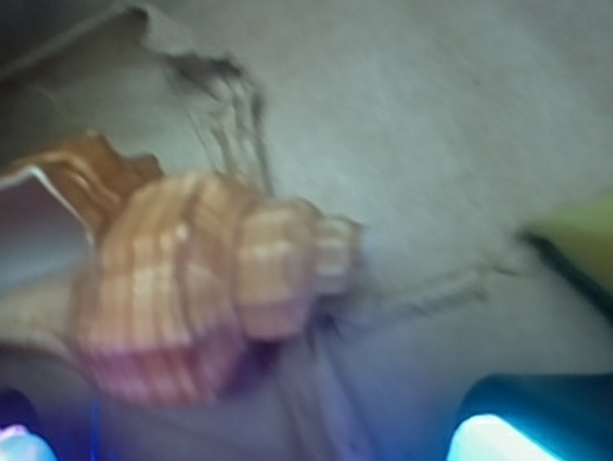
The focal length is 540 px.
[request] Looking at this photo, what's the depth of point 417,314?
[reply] 3.2 inches.
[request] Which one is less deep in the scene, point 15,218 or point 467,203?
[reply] Point 15,218.
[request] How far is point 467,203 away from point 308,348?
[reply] 1.3 inches.
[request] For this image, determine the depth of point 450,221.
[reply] 3.3 inches.
